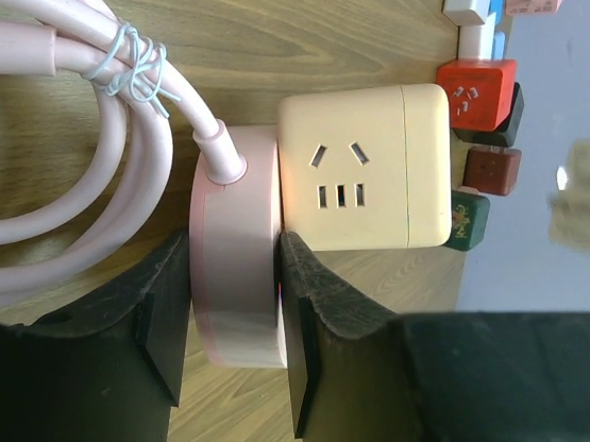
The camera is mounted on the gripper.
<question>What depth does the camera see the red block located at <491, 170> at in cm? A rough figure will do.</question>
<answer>Approximately 55 cm.</answer>
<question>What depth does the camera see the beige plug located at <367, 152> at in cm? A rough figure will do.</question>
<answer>Approximately 14 cm.</answer>
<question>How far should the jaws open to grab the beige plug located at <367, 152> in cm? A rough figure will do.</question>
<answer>Approximately 6 cm.</answer>
